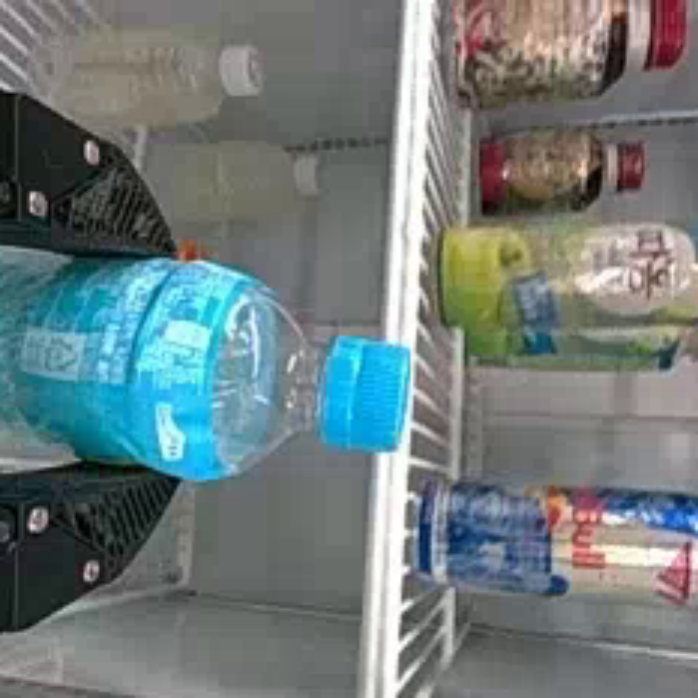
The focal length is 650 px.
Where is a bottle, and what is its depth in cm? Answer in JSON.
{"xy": [133, 360], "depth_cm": 15.7}
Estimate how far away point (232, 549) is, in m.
0.639
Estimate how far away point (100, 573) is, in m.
0.151
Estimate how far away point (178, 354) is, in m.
0.159
